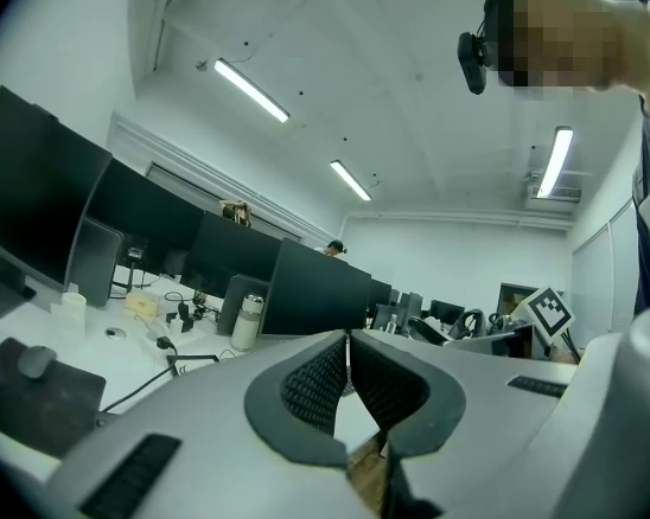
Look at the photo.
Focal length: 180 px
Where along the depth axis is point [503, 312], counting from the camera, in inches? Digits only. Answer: 83.4
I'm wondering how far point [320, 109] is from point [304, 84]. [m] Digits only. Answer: 0.475
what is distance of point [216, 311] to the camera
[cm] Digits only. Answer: 81.2
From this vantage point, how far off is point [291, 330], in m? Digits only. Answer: 0.576
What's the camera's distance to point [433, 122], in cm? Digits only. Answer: 179.3
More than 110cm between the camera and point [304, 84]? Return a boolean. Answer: True
